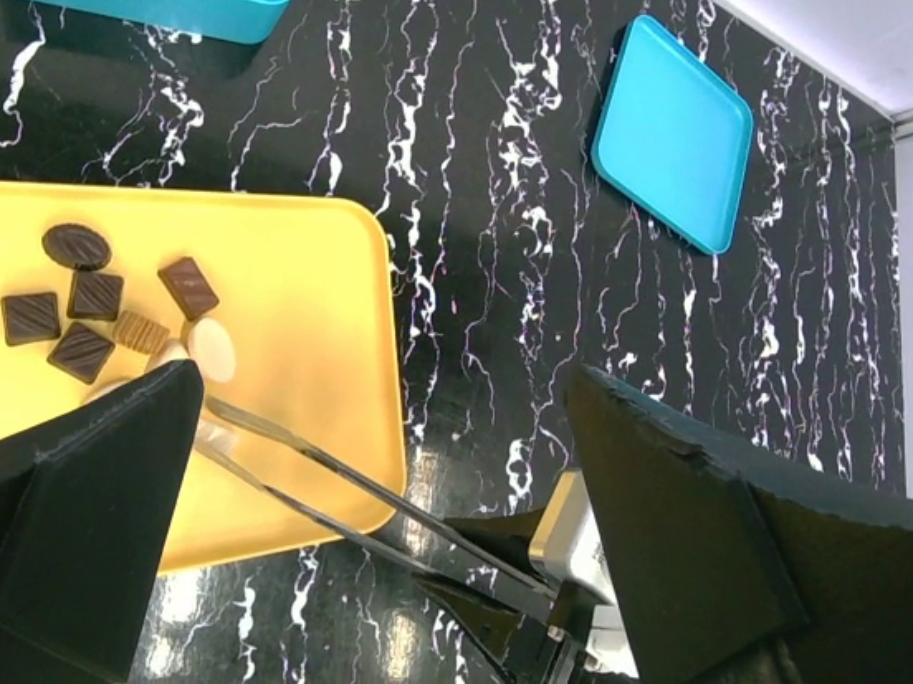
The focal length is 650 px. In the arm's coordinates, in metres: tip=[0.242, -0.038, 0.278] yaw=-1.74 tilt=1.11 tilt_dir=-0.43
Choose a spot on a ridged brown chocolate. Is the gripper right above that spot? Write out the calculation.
Ridged brown chocolate: at (78, 247)
Spot straight below the gripper: (177, 395)
Gap right in the picture ≈ -0.061 m
Gap up in the picture ≈ 0.080 m
Picture right, in the arm's axes = (cos(yaw), sin(yaw)) = (cos(-1.74), sin(-1.74)) = (-0.168, -0.986)
Picture up, in the arm's axes = (-sin(yaw), cos(yaw)) = (0.986, -0.168)
Move = gap right · picture right + gap up · picture up = -0.061 · (-0.168, -0.986) + 0.080 · (0.986, -0.168) = (0.089, 0.047) m
New position = tip + move = (0.242, -0.038) + (0.089, 0.047) = (0.331, 0.009) m
Length of the move = √(0.089² + 0.047²) = 0.101 m
Lined up (within 0.02 m)? 0.101 ≥ 0.02, so no
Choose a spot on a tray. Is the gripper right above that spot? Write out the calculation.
Tray: at (295, 266)
Spot straight below the gripper: (177, 395)
Gap right in the picture ≈ 0.070 m
Gap up in the picture ≈ 0.086 m
Picture right, in the arm's axes = (cos(yaw), sin(yaw)) = (cos(-1.74), sin(-1.74)) = (-0.168, -0.986)
Picture up, in the arm's axes = (-sin(yaw), cos(yaw)) = (0.986, -0.168)
Move = gap right · picture right + gap up · picture up = 0.070 · (-0.168, -0.986) + 0.086 · (0.986, -0.168) = (0.073, -0.083) m
New position = tip + move = (0.242, -0.038) + (0.073, -0.083) = (0.315, -0.121) m
Length of the move = √(0.073² + (-0.083)²) = 0.111 m
Lined up (within 0.02 m)? 0.111 ≥ 0.02, so no
